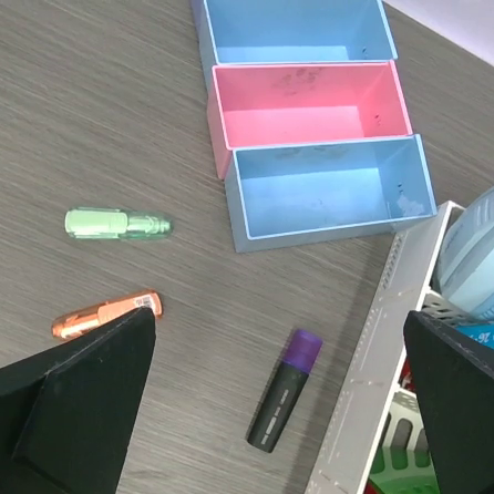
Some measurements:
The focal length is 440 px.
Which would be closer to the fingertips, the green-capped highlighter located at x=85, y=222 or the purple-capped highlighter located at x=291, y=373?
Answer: purple-capped highlighter
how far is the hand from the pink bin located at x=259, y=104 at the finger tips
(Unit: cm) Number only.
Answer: 32.4
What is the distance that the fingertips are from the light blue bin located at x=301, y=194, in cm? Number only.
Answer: 29.1
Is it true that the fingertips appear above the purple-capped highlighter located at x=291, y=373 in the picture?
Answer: yes
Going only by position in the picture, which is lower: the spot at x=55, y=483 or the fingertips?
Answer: the spot at x=55, y=483
